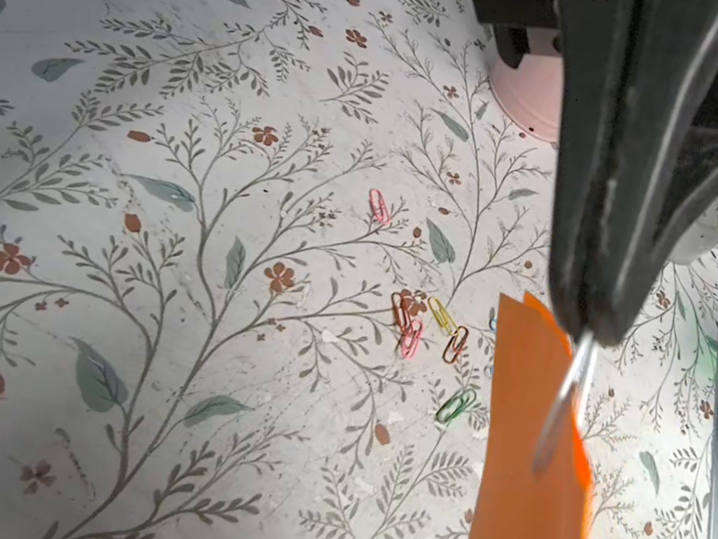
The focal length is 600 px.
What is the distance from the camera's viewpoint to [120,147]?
1.154ft

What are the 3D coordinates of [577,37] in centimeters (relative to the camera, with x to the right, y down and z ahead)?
(3.7, -3.7, 9.7)

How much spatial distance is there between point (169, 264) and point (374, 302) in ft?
0.332

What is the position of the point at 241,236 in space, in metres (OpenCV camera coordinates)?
(-0.055, -0.016, 0.351)

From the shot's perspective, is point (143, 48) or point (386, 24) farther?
point (386, 24)

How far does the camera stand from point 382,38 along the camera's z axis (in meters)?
0.484

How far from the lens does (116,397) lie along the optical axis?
29.2 centimetres

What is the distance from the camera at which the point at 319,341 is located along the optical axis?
336 mm

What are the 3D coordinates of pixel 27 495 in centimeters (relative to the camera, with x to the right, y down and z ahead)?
(-11.1, 7.6, 26.7)

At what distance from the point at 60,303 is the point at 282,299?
0.293ft

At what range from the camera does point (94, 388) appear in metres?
0.292

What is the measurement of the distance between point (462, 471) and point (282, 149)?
205mm

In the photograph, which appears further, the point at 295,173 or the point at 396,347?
the point at 295,173

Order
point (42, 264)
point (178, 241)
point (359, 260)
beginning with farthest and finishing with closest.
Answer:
1. point (359, 260)
2. point (178, 241)
3. point (42, 264)

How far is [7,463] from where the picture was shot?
0.270m

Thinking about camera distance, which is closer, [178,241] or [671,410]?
[178,241]

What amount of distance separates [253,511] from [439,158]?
0.829ft

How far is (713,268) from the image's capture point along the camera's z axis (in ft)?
1.707

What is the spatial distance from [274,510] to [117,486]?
0.195 ft

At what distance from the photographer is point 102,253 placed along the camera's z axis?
1.053 ft

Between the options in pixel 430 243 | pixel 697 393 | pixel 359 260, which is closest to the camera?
pixel 359 260

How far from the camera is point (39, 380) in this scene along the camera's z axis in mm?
287

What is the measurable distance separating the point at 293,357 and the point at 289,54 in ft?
0.672
